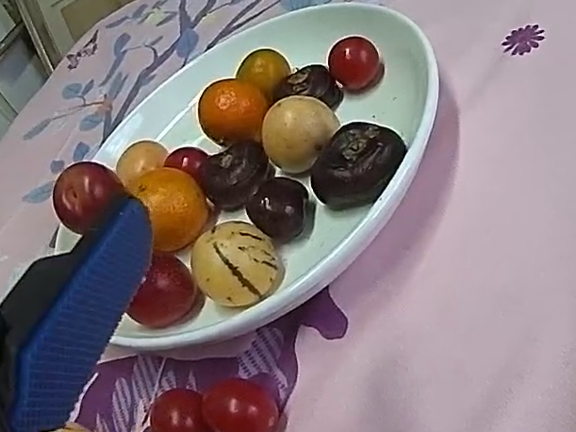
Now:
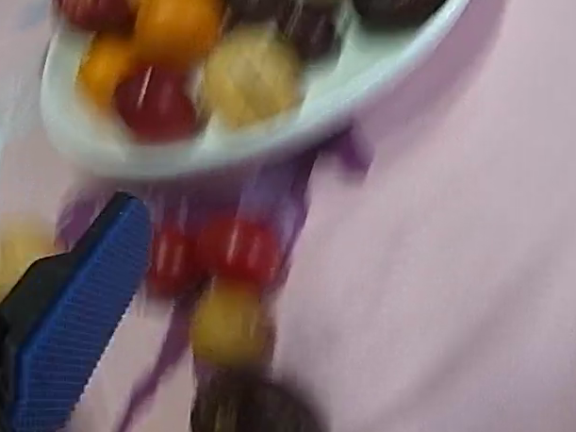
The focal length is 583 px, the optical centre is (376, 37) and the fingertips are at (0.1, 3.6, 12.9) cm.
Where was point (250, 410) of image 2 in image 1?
out of view
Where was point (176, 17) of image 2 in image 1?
[166, 201]
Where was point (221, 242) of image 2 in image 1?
[224, 399]
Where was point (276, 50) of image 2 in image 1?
[252, 231]
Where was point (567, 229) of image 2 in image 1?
[524, 353]
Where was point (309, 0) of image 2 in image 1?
[281, 175]
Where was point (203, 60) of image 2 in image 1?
[192, 242]
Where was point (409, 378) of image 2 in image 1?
out of view
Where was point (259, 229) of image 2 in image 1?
[256, 389]
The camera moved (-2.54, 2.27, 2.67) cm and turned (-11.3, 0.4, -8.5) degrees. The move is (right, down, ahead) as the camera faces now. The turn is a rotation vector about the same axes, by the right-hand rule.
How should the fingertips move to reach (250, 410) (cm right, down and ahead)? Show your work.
In image 1: out of view, so can't triangulate
Estimated depth ≈ 13.8 cm
Right of the camera ≈ -3.6 cm
Down from the camera ≈ 10.6 cm
From the fingertips = (right, down, depth) - fingertips = (-3.6, 10.6, 13.8) - (0.1, 3.6, 12.9) = (-3.7, 7.0, 0.9) cm
Is that point where the fingertips would close? no
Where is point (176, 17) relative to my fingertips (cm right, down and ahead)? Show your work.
In image 1: (166, 201)
Lens distortion: too large to triangulate
Estimated depth ≈ 26.4 cm
Right of the camera ≈ -9.5 cm
Down from the camera ≈ -1.0 cm
From the fingertips = (right, down, depth) - fingertips = (-9.5, -1.0, 26.4) - (0.1, 3.6, 12.9) = (-9.6, -4.6, 13.5) cm
Is that point where the fingertips would close? no
